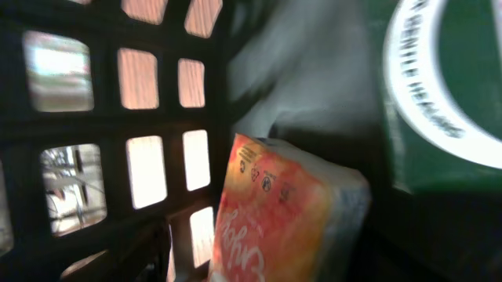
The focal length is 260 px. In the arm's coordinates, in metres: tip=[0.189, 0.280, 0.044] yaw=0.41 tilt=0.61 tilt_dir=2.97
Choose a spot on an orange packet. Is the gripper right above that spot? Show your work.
Orange packet: pixel (274, 211)
Spot straight below the gripper: (250, 231)
Gap right in the picture: about 0.014 m
Gap up in the picture: about 0.016 m
Picture right, in the arm's axes = (cos(yaw), sin(yaw)) = (cos(0.41), sin(0.41)) = (0.917, 0.399)
Picture up, in the arm's axes = (-sin(yaw), cos(yaw)) = (-0.399, 0.917)
Move = gap right * picture right + gap up * picture up = 0.014 * (0.917, 0.399) + 0.016 * (-0.399, 0.917) = (0.006, 0.020) m
New position = tip + move = (0.189, 0.280) + (0.006, 0.020) = (0.195, 0.300) m
Length of the move = sqrt(0.006^2 + 0.020^2) = 0.021 m
Lined up (within 0.02 m)? 0.021 >= 0.02, so no
